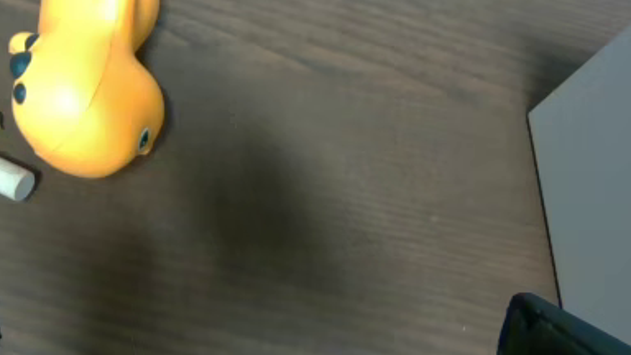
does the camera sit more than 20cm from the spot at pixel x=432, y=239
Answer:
yes
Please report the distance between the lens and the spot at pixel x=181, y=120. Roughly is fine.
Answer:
Estimated at 28cm.
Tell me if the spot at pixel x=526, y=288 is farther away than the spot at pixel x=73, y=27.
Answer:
yes
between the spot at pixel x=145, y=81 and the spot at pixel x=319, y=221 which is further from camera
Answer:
Farther: the spot at pixel x=319, y=221
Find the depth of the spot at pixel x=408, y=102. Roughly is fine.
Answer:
Roughly 33cm from the viewpoint.
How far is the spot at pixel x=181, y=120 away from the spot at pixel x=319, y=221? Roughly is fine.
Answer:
The distance is about 9cm.
